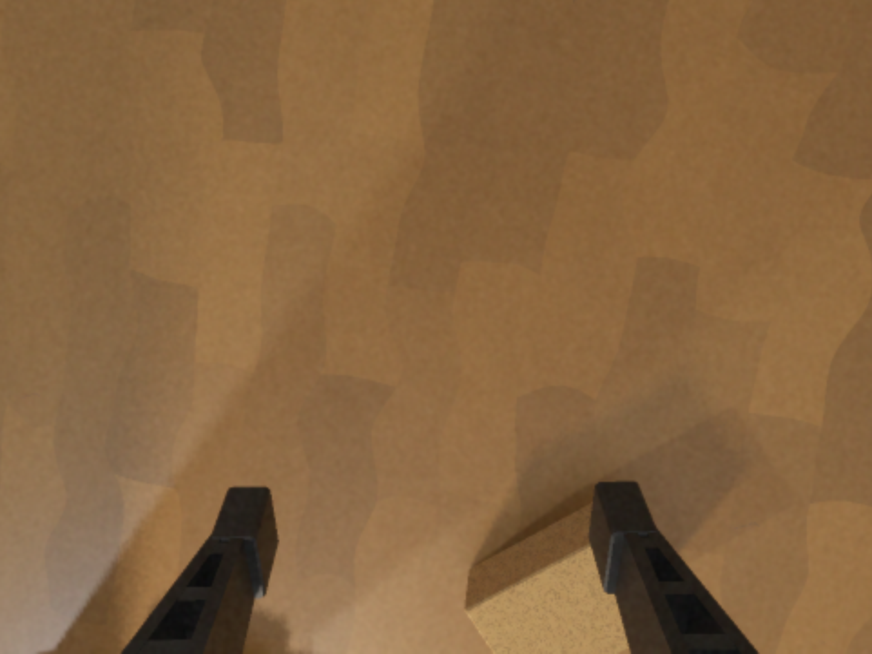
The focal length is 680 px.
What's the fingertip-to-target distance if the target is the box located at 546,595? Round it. Approximately 13 centimetres
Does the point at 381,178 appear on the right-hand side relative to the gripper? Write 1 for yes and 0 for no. 0
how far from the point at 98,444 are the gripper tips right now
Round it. Approximately 21 centimetres
